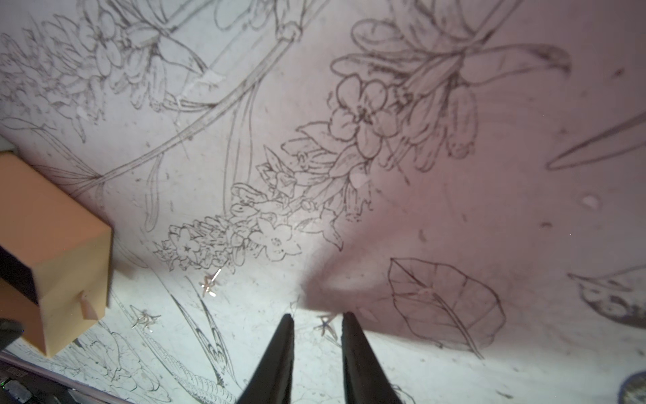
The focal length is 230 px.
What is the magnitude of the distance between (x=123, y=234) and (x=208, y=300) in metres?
0.058

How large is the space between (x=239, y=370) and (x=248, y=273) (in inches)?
3.09

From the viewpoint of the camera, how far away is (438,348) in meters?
0.091

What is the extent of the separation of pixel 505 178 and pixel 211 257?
119mm

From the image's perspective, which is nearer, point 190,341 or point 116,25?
point 116,25

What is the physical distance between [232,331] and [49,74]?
14.3 centimetres

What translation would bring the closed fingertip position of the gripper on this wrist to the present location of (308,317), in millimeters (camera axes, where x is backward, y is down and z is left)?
(-11, 2, 5)

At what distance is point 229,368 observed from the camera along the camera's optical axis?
0.146m

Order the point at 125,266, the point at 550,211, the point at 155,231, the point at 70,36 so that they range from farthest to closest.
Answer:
the point at 125,266, the point at 155,231, the point at 70,36, the point at 550,211

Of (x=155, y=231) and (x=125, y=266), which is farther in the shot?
(x=125, y=266)

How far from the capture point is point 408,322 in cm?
9.0

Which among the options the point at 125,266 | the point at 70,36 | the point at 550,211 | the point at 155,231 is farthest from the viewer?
the point at 125,266

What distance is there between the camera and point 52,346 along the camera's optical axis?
0.127 meters

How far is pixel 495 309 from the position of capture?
0.254ft

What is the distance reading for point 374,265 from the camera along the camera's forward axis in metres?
0.085

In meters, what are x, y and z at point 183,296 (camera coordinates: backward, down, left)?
(-0.131, 0.053, 0.077)

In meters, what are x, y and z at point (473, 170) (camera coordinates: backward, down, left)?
(-0.064, -0.007, -0.044)

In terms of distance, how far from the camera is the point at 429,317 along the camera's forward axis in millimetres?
87

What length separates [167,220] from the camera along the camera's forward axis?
0.364 feet

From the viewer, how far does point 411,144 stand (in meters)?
0.067

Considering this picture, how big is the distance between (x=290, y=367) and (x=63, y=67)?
14.7cm

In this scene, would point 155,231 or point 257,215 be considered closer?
point 257,215

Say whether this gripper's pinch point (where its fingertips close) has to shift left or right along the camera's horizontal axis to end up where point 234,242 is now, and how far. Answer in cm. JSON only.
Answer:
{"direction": "left", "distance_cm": 3.8}

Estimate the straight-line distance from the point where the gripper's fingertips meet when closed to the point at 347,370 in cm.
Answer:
1.8

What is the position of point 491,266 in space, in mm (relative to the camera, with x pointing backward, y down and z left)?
(-72, 21, -56)

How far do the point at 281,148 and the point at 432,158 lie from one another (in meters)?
0.048

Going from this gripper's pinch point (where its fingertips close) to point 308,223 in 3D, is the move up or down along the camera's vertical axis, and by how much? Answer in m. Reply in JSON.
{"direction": "up", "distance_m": 0.041}
